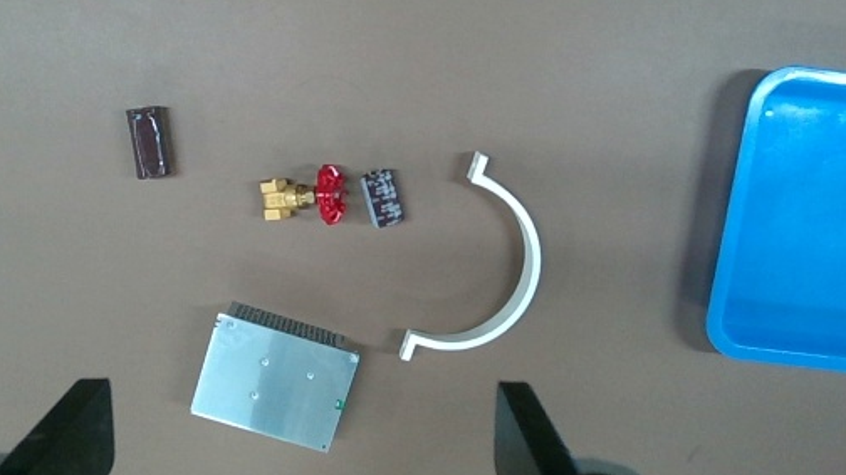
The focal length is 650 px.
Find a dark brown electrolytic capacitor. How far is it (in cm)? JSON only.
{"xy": [150, 131], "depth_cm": 56.7}
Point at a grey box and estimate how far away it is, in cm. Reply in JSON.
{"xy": [277, 375], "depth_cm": 57.3}
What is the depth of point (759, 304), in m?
0.603
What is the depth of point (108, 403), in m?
0.153
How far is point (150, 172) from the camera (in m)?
0.571
